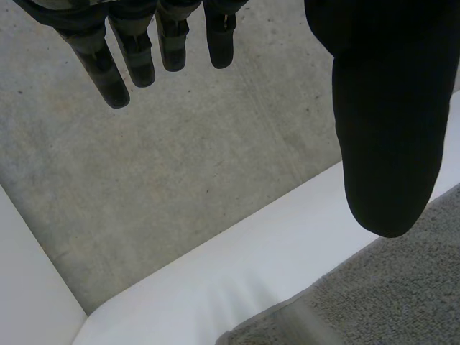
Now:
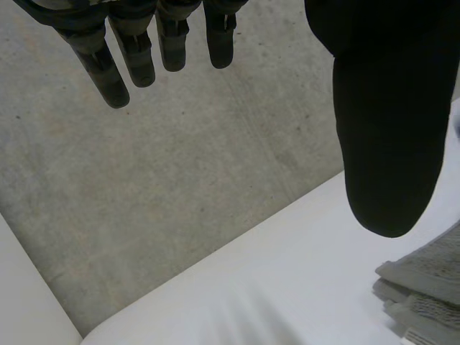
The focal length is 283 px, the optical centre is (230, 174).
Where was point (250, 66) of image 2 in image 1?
[259, 43]
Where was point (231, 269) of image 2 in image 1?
[236, 250]
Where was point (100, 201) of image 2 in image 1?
[105, 180]
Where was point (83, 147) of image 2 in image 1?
[87, 125]
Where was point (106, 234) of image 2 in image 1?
[110, 214]
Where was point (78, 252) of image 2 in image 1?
[82, 231]
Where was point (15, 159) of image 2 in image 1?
[18, 136]
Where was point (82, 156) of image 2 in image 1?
[85, 134]
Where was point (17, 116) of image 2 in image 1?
[19, 91]
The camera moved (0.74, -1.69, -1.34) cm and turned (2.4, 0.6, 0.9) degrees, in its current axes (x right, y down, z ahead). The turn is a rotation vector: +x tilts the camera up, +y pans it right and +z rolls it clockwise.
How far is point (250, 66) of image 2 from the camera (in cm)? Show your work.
Same point in image 1: (259, 43)
Lens distortion: small
Corrected for the turn = (259, 43) rotated by (-2.4, -0.6, -0.9) degrees = (254, 57)
Disparity in y = 57 - 66 = -9 px, too small to triangulate
Estimated depth ≈ 68.4 cm
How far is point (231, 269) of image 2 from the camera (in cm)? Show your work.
Same point in image 1: (236, 250)
Lens distortion: small
Corrected for the turn = (236, 250) rotated by (-2.4, -0.6, -0.9) degrees = (234, 263)
Disparity in y = 263 - 269 = -6 px, too small to triangulate
Estimated depth ≈ 54.2 cm
